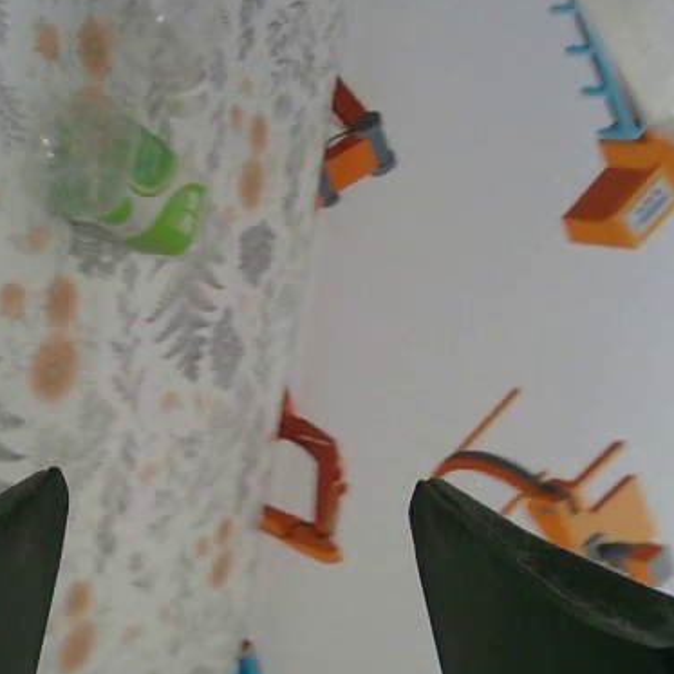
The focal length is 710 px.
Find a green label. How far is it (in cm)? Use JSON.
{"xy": [172, 232], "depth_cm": 42.0}
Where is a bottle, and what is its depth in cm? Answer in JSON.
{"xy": [103, 172], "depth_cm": 37.7}
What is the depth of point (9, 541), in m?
0.113
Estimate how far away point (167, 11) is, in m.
0.455
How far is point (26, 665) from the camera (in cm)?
12.3
